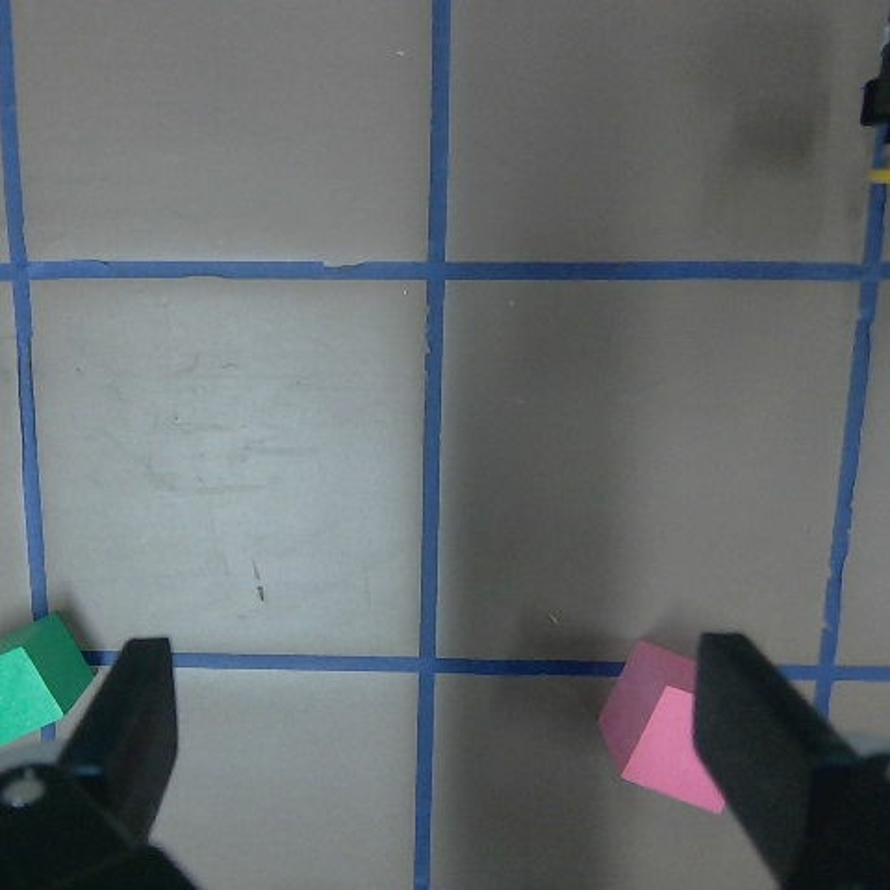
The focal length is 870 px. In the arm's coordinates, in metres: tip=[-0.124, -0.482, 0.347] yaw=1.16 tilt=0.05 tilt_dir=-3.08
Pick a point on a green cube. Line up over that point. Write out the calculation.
Green cube: at (28, 677)
Where the gripper would land: (419, 412)
Offset right in the picture ≈ -0.224 m
Offset up in the picture ≈ -0.145 m
Picture right, in the arm's axes = (cos(yaw), sin(yaw)) = (cos(1.16), sin(1.16)) = (0.399, 0.917)
Picture up, in the arm's axes = (-sin(yaw), cos(yaw)) = (-0.917, 0.399)
Move = offset right × picture right + offset up × picture up = -0.224 × (0.399, 0.917) + (-0.145) × (-0.917, 0.399) = (0.044, -0.263) m
New position = tip + move = (-0.124, -0.482) + (0.044, -0.263) = (-0.080, -0.745) m
Length of the move = √(0.044² + (-0.263)²) = 0.267 m
Already lined up (within 0.02 m)? 0.267 ≥ 0.02, so no
